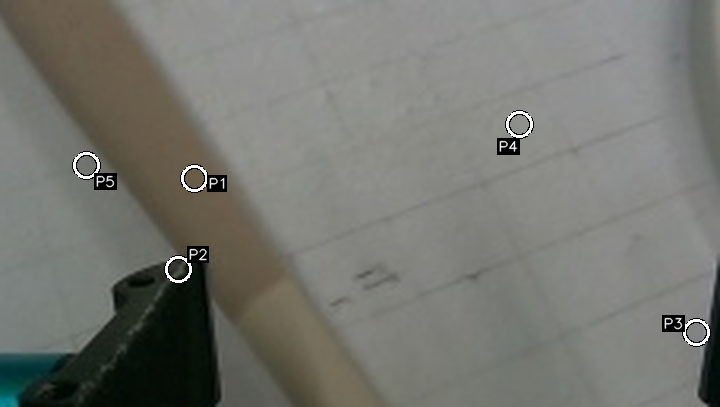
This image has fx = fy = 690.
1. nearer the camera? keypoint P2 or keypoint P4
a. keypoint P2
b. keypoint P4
a.
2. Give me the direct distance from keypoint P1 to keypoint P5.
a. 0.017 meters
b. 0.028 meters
b.
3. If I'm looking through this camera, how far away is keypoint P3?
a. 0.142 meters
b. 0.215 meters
a.
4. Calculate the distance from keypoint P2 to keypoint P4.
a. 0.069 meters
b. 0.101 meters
b.
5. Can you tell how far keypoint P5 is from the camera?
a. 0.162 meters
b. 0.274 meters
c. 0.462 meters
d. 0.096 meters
a.
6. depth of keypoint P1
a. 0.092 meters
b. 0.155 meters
b.
